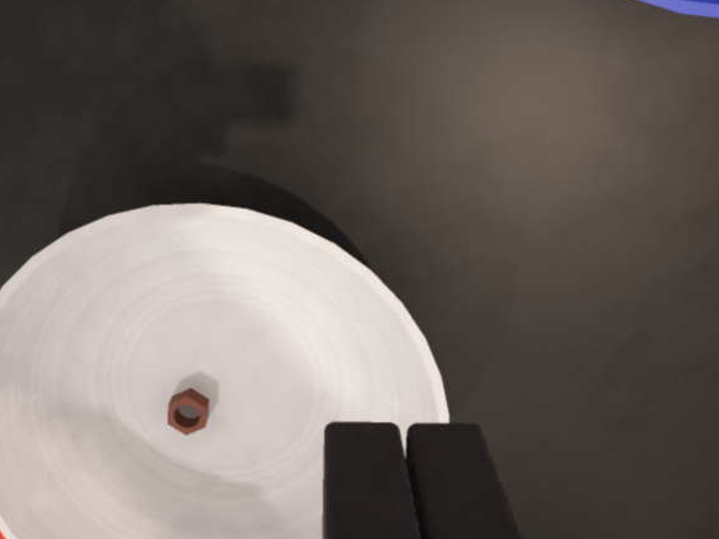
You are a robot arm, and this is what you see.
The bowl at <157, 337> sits 26.5 centimetres from the camera.
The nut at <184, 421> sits 27.1 centimetres from the camera.
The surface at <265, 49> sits 24.1 centimetres from the camera.
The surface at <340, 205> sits 25.6 centimetres from the camera.
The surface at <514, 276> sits 26.5 centimetres from the camera.
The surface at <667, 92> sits 24.8 centimetres from the camera.
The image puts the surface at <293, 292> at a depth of 25.7 centimetres.
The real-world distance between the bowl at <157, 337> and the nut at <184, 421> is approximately 3.1 centimetres.
